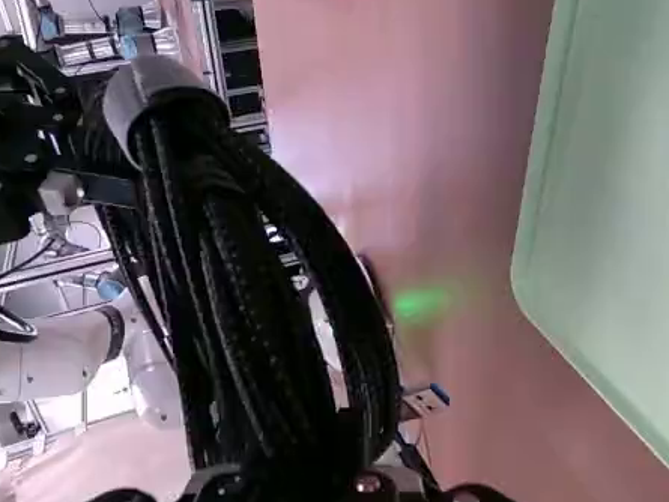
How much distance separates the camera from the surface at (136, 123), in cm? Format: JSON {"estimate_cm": 14.6}
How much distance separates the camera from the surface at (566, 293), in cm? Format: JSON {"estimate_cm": 46.5}
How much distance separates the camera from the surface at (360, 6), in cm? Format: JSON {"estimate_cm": 72.4}
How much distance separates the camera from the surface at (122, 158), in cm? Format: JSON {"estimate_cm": 23.1}
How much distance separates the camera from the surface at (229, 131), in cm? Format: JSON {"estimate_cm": 15.0}
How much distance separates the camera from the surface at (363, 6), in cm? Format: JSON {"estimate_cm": 71.9}
